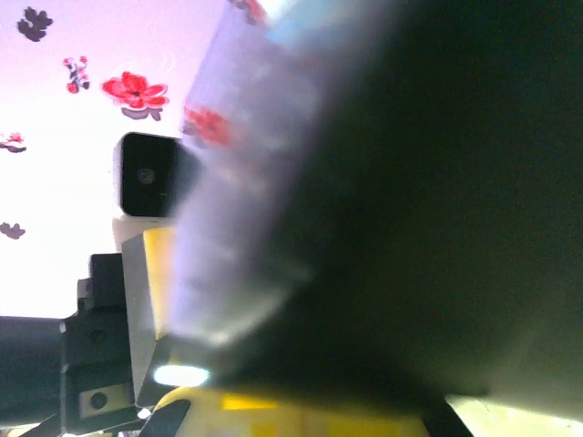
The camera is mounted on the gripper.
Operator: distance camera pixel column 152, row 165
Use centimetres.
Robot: Around 17.6 cm
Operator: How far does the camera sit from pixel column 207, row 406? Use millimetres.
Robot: Around 61 mm
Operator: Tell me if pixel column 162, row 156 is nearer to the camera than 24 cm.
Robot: Yes
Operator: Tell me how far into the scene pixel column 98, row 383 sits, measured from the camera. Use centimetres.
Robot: Around 13.6 cm
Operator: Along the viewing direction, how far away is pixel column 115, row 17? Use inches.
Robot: Around 25.7 in
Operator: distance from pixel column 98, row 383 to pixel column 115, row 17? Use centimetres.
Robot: Around 72.4 cm
